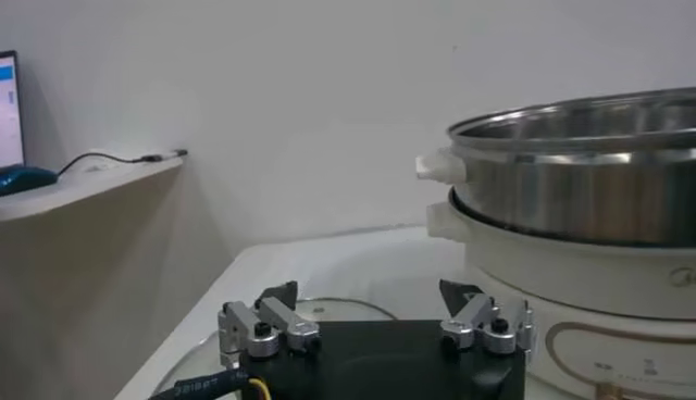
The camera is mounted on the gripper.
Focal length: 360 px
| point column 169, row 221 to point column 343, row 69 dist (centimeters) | 48.3 |
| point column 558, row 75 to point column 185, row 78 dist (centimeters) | 67.9 |
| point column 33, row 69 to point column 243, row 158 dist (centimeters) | 44.9 |
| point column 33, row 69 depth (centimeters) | 69.9 |
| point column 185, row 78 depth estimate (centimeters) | 67.5 |
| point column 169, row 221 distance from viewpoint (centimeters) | 76.2 |
